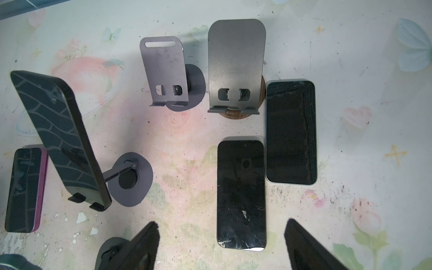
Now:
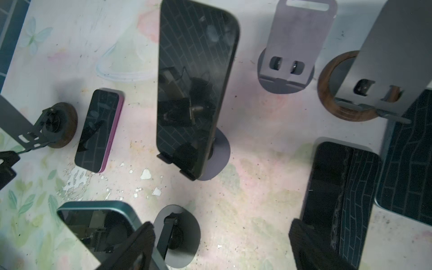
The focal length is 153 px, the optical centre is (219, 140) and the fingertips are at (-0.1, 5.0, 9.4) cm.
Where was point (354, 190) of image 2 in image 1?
[250, 174]
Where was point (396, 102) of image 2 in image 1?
[249, 100]
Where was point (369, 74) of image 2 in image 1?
[222, 84]
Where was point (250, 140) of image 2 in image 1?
[167, 157]
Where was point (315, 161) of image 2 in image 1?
[218, 159]
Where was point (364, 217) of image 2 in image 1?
[261, 194]
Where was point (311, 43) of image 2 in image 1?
[177, 71]
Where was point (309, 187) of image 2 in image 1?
[218, 183]
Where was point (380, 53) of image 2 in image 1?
[221, 68]
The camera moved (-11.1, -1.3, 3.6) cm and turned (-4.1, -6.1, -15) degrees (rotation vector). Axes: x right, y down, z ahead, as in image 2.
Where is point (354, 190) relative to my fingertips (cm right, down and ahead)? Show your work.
In image 1: (250, 174)
Lens distortion: small
Corrected for the turn = (250, 174) rotated by (4.1, 6.1, 15) degrees = (258, 172)
Disparity in x = 258 - 354 = -96 px
Pixels from centre = 258 - 219 = 39 px
Depth = (focal length · move right - pixels from centre · move ahead) / disparity = (153 · (-11.1) - 39 · 3.6) / (-96) = (-1698.3 - 140.4) / (-96) = -1838.7 / (-96) = 19.2 cm
Right of the camera ≈ 17.0 cm
Down from the camera ≈ 5.8 cm
Offset = (right, down, depth) - fingertips = (17.0, 5.8, 19.2) - (-0.1, 5.0, 9.4) = (17.1, 0.8, 9.8) cm
If I closed now, would that point be between the fingertips? no
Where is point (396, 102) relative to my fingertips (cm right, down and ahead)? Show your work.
In image 1: (249, 100)
Lens distortion: small
Corrected for the turn = (249, 100) rotated by (4.1, 6.1, 15) degrees = (278, 99)
Disparity in x = 278 - 396 = -118 px
Pixels from centre = 278 - 219 = 59 px
Depth = (focal length · move right - pixels from centre · move ahead) / disparity = (153 · (-11.1) - 59 · 3.6) / (-118) = (-1698.3 - 212.4) / (-118) = -1910.7 / (-118) = 16.2 cm
Right of the camera = (x - centre x) · depth / focal length = (396 - 219) · 16.2 / 153 = 18.7 cm
Down from the camera = (y - centre y) · depth / focal length = (102 - 140) · 16.2 / 153 = -4.0 cm
Offset = (right, down, depth) - fingertips = (18.7, -4.0, 16.2) - (-0.1, 5.0, 9.4) = (18.8, -9.0, 6.8) cm
If I closed now, would that point be between the fingertips? no
